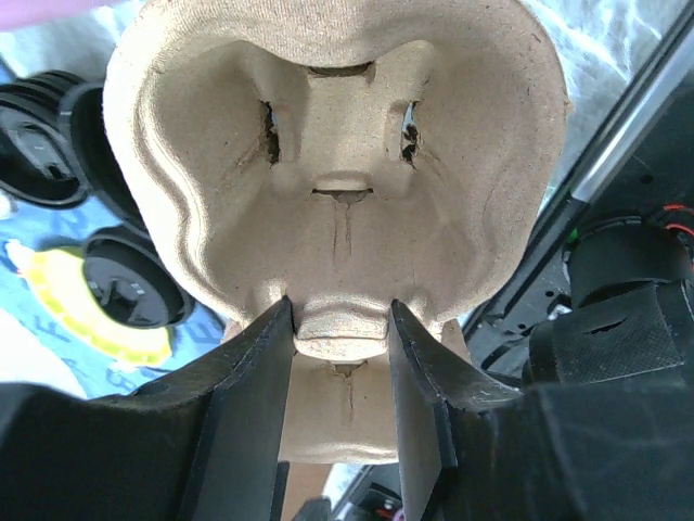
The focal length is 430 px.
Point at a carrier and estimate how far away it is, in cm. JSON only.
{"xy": [336, 163], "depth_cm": 14.7}
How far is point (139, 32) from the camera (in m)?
0.081
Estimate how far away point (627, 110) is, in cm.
22.6
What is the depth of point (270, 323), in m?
0.118
